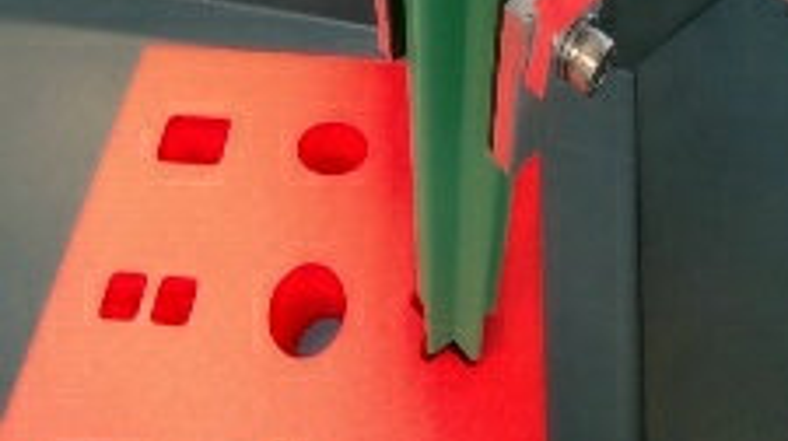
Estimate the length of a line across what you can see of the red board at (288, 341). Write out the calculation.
Actual span ~ 22.6 cm
Edges: (36, 341), (541, 341)
Span in the image = 541 - 36 = 505 px
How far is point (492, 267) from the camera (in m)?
0.191
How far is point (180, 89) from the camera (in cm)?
30.5
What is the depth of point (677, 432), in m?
0.259
